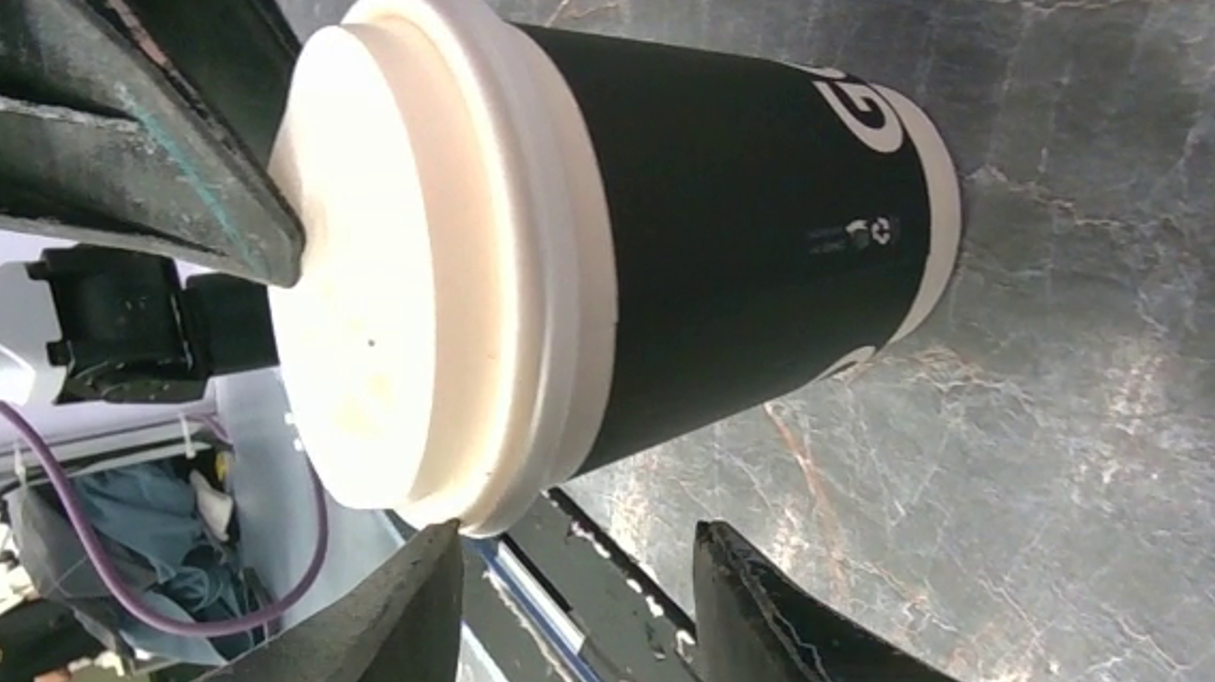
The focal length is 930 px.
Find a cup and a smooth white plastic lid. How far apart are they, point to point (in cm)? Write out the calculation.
Cup: pixel (638, 227), depth ≈ 13.4 cm
Smooth white plastic lid: pixel (448, 304), depth ≈ 12.0 cm
Offset across the image ≈ 2.9 cm
Depth offset = 13.4 − 12.0 = 1.4 cm
Total distance = √(offset across the image² + depth offset²) = √(2.9² + 1.4²) = 3.2 cm
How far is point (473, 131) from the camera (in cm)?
12.3
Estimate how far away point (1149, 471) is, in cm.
16.8
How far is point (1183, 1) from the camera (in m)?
0.147
